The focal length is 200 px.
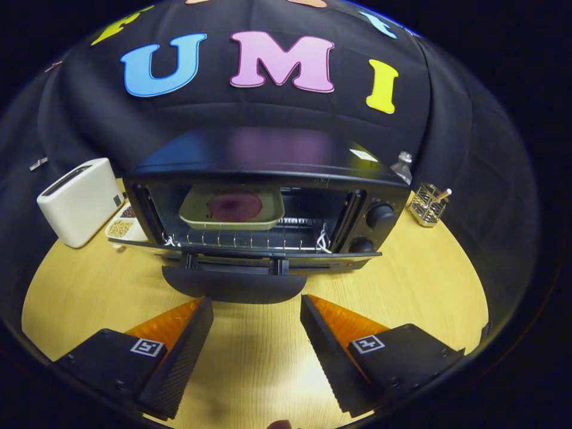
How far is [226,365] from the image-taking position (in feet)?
0.537

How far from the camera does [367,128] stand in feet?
2.249

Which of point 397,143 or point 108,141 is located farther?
point 397,143

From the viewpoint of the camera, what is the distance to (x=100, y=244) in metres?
0.284

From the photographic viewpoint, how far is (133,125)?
0.503m

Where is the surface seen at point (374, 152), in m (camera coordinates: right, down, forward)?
(0.400, -0.313, 0.761)

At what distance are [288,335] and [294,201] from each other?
0.291 m

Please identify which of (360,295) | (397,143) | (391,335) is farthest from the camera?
(397,143)

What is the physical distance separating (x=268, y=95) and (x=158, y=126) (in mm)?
422

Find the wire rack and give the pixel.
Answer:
(248, 238)

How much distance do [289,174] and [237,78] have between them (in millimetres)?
606

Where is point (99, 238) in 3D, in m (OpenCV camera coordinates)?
(-0.431, 0.061, 0.298)

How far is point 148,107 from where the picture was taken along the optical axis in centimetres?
47.8

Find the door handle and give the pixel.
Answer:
(235, 285)

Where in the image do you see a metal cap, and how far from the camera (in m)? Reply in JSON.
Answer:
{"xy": [405, 157], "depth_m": 0.362}

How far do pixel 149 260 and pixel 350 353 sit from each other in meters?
0.351

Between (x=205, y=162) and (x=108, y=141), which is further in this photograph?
(x=108, y=141)

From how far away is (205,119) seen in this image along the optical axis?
0.574 meters

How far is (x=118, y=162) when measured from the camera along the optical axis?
1.892 feet

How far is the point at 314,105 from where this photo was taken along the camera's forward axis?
60.2cm
